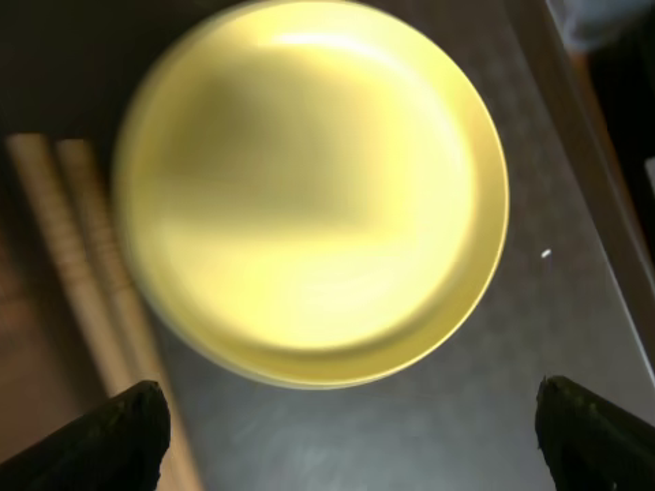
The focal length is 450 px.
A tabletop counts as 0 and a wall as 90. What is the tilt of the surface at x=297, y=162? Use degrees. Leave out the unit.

1

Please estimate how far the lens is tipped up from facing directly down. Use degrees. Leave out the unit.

10

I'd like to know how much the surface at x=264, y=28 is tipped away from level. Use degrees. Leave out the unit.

33

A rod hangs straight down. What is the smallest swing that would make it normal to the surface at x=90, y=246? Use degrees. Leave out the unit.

1

